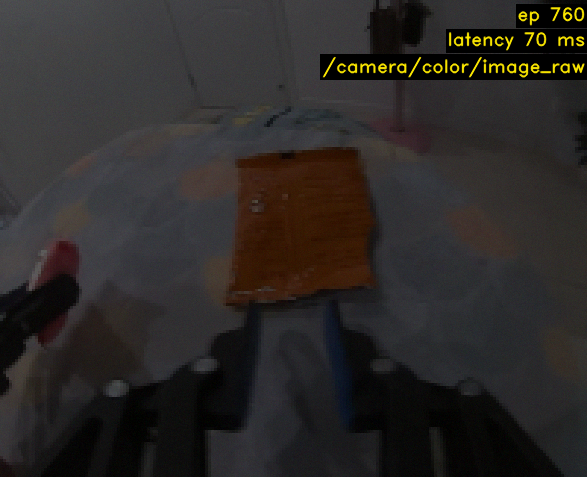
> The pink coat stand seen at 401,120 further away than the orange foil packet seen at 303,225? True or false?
True
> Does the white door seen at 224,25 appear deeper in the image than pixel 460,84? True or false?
True
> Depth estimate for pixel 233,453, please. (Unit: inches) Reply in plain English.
It's about 4 inches away.
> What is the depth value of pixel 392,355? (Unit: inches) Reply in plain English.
Maybe 5 inches.
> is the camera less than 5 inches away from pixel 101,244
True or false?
False
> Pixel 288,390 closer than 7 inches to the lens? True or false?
True
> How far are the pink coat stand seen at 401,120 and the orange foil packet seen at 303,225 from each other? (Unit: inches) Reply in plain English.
56 inches or so.
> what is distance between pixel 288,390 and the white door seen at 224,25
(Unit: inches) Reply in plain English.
My estimate is 77 inches.
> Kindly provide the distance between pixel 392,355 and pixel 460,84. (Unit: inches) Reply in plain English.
The distance is about 63 inches.
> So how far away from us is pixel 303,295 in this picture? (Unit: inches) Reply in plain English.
Around 6 inches.
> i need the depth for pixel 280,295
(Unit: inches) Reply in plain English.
Approximately 6 inches.
